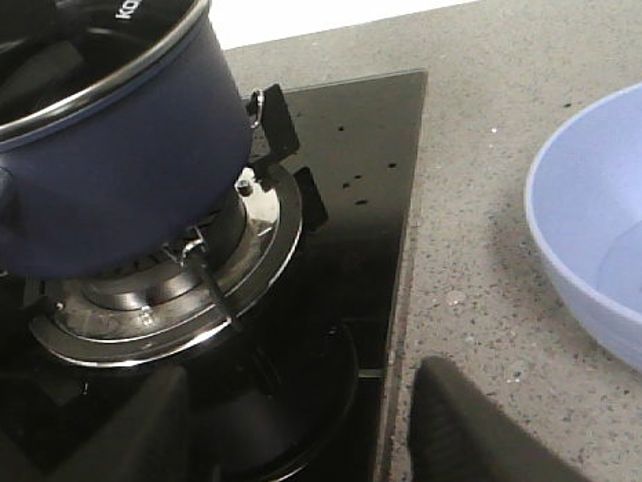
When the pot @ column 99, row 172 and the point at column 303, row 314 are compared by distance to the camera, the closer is the pot @ column 99, row 172.
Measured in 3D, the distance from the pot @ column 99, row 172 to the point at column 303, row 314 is 5.1 inches.
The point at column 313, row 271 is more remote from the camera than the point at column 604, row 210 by 2.1 inches.
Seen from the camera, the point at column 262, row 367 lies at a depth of 13.1 inches.
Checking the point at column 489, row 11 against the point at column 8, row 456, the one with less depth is the point at column 8, row 456.
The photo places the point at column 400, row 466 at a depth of 11.1 inches.
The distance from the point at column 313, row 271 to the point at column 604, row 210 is 5.9 inches.
